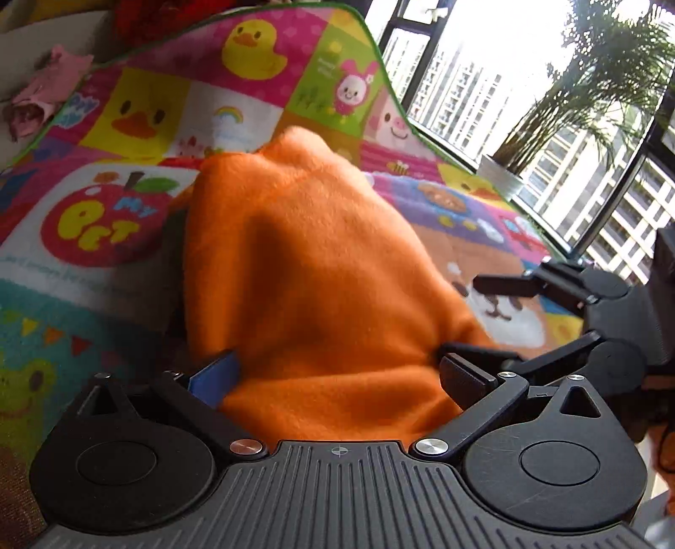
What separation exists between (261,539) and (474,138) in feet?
9.227

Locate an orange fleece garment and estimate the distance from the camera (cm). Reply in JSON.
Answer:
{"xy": [312, 270], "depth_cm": 15.5}

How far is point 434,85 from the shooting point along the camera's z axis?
2.436 metres

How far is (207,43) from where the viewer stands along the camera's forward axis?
418 mm

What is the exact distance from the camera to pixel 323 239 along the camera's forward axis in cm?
16.4

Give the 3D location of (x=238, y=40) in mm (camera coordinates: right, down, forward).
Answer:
(-177, -425, 423)

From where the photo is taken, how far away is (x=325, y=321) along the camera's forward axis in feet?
0.506

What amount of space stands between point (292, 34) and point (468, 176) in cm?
52.0

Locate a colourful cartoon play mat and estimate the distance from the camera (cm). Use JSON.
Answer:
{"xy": [97, 237], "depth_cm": 19.7}

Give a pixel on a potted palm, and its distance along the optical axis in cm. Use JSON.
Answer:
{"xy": [570, 118], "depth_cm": 130.6}

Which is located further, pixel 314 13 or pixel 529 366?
pixel 314 13

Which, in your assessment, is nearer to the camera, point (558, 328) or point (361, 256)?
point (361, 256)

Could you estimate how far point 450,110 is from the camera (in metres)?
2.391

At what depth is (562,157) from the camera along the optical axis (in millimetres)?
1670

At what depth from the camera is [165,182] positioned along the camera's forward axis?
27.3 cm

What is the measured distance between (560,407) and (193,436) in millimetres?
98

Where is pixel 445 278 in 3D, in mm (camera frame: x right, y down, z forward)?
(111, -2, 314)

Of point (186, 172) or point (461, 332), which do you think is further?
point (186, 172)

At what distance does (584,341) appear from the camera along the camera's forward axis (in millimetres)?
146

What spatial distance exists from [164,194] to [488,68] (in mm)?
2741
